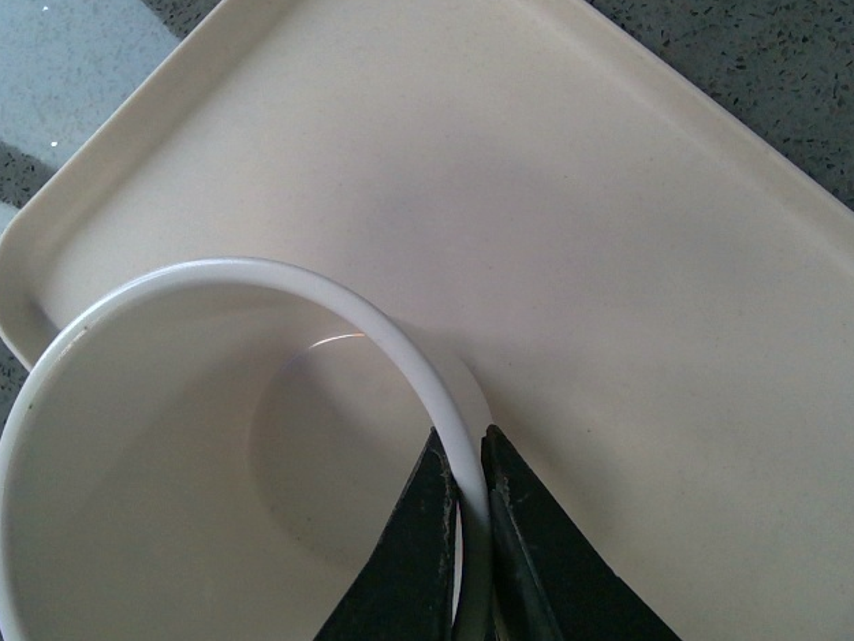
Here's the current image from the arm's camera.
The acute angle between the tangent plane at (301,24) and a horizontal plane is 1°.
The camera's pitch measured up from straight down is 10°.
